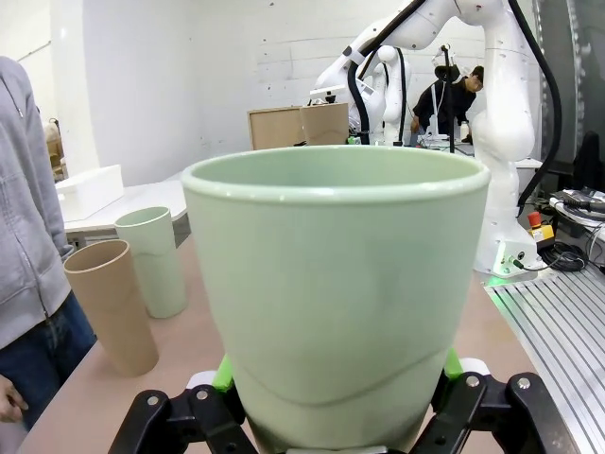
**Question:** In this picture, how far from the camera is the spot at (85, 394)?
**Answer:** about 13.4 inches

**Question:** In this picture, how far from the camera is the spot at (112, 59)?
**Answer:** about 69.8 inches

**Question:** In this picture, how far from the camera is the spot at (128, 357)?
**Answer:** about 14.3 inches

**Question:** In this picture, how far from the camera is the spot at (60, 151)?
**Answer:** about 82.2 inches

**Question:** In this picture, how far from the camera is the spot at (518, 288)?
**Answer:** about 28.0 inches

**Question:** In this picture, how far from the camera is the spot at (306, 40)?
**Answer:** about 124.7 inches

